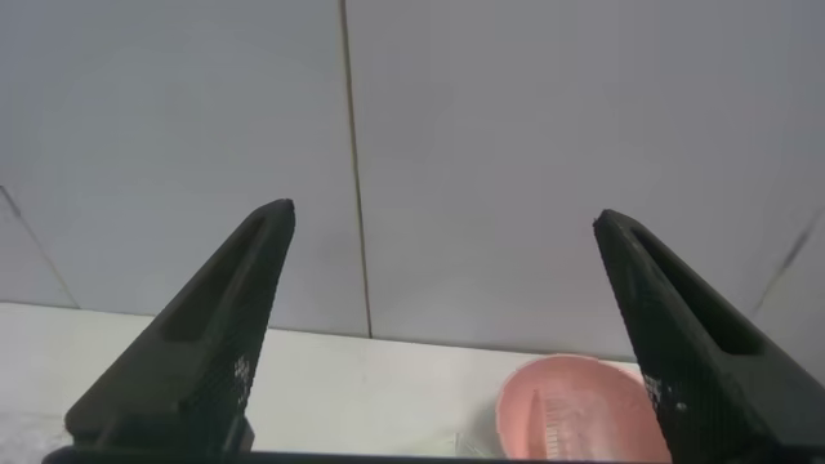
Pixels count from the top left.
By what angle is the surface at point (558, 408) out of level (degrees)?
37°
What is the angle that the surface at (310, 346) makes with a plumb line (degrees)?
90°
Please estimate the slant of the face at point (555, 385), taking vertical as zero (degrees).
27°
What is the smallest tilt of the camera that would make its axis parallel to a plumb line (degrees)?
55°
